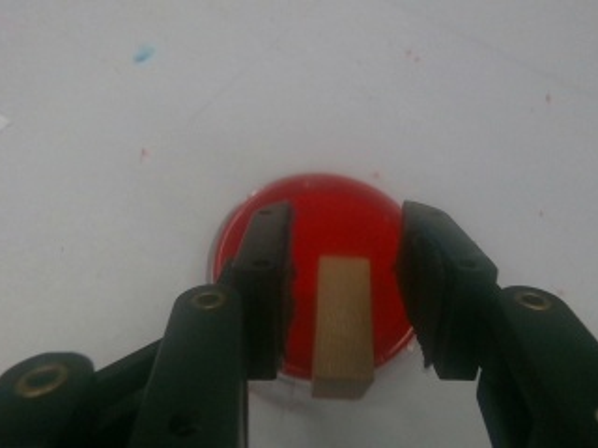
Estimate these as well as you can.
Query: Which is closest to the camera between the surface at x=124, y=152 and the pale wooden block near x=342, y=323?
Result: pale wooden block near x=342, y=323
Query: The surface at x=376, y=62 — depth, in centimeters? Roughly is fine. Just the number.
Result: 21
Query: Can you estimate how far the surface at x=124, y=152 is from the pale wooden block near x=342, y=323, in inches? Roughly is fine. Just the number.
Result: 5
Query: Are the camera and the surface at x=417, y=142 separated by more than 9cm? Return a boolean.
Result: true
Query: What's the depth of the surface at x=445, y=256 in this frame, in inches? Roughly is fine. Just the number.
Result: 3
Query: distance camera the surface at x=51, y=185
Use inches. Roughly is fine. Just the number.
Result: 7
